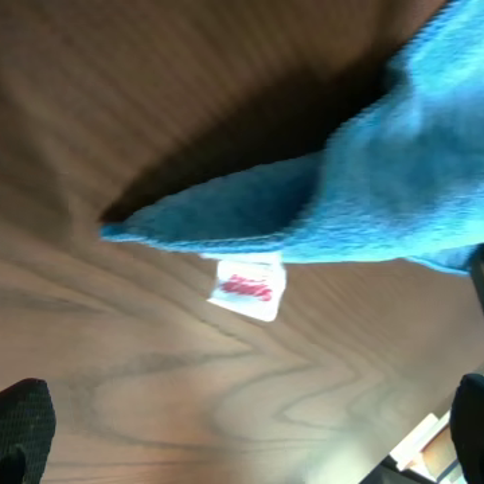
In order to align with the small sky-blue knitted fabric cloth at 472,162, should the arm translate left or right?
Options: right | left
right
Please tell me how far I should go up or down in the gripper's own frame to center on the small sky-blue knitted fabric cloth at 472,162.
Options: 27mm down | 27mm up
27mm up
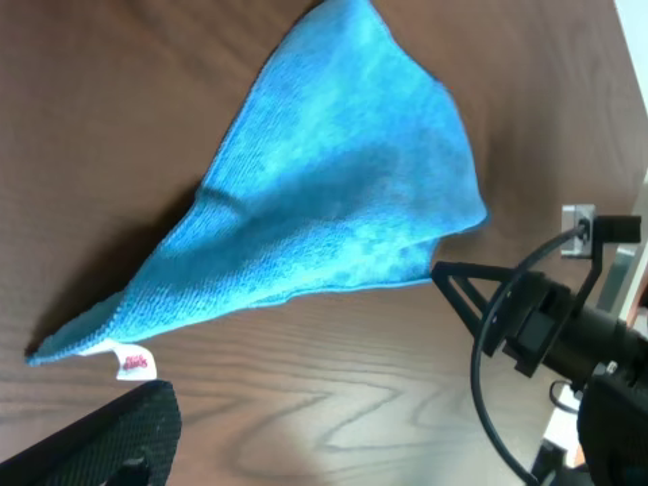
In order to align with the white label at 138,369, should the arm translate left or right?
Options: left | right
left
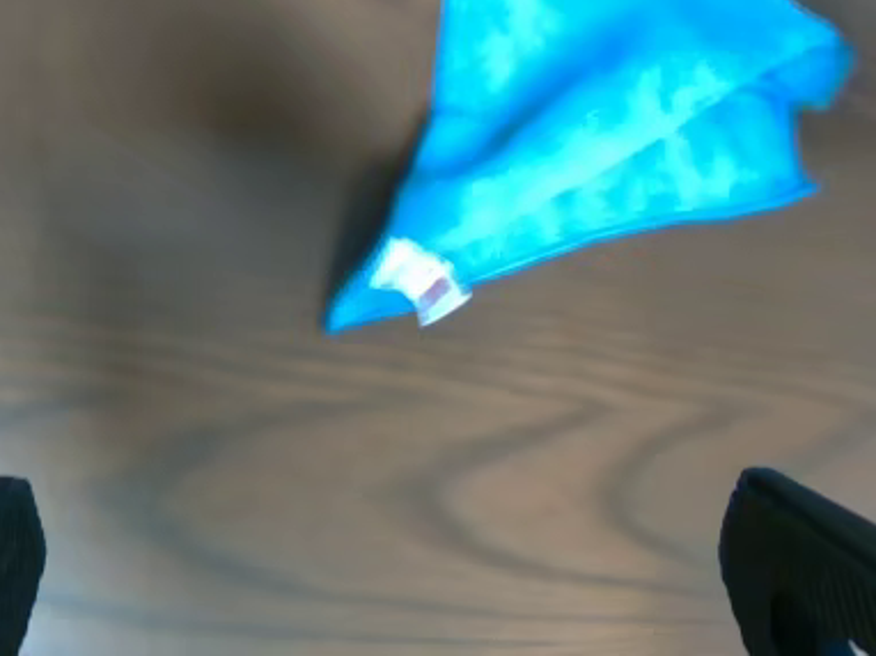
In order to align with the small sky-blue knitted fabric cloth at 634,60, should the arm translate left or right?
Options: left | right
right
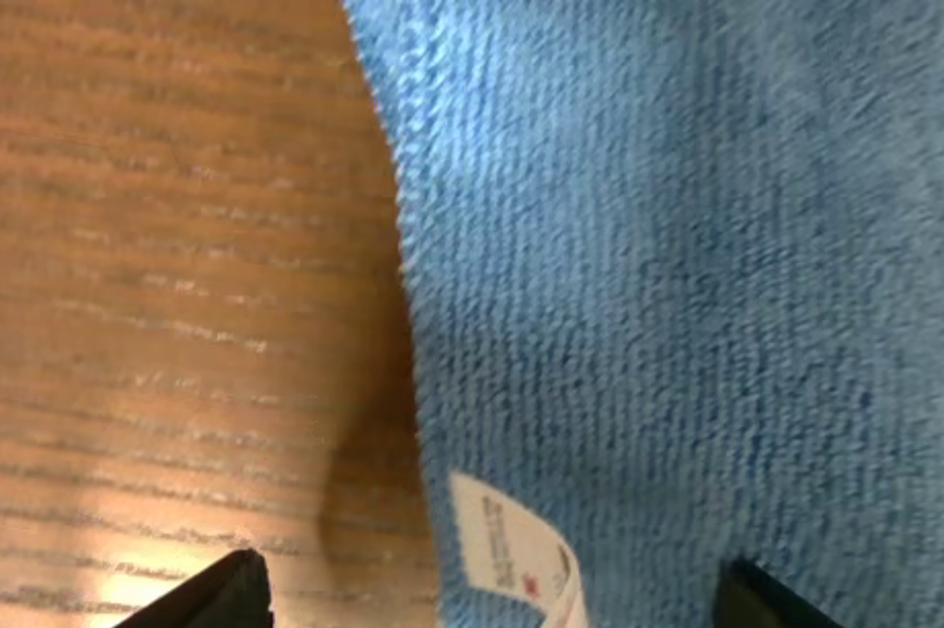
In order to align with the cloth at 776,212, should the arm translate left or right?
Options: left | right
right
